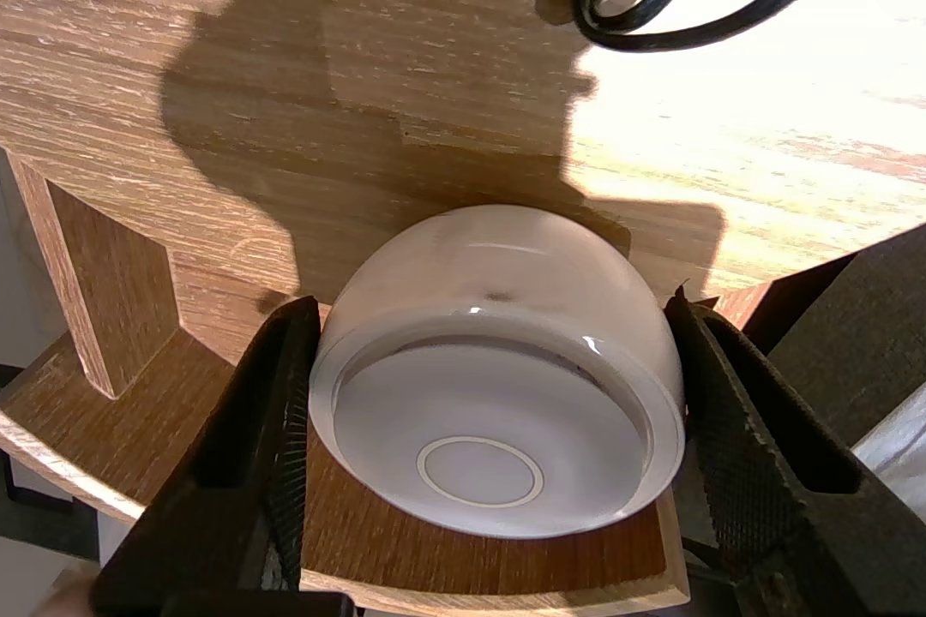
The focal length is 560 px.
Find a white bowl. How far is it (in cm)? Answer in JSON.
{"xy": [445, 314], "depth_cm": 8.6}
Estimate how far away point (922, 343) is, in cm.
48.5
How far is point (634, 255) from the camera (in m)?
0.133
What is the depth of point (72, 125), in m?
0.140
